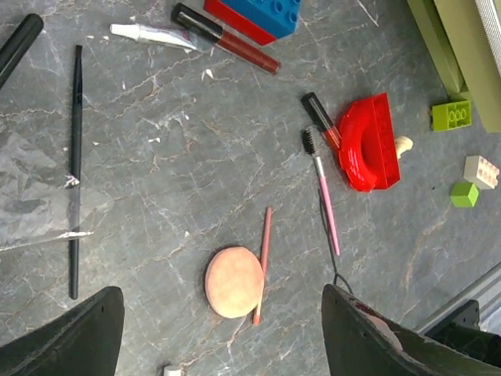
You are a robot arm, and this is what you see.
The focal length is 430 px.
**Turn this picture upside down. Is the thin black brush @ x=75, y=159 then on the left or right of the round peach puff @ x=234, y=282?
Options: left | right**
right

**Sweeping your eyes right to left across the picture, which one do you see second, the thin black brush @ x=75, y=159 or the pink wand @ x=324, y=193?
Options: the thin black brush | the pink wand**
the thin black brush

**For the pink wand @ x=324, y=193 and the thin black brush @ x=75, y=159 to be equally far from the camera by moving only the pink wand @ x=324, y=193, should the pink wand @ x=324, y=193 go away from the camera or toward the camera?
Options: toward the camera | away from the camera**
toward the camera

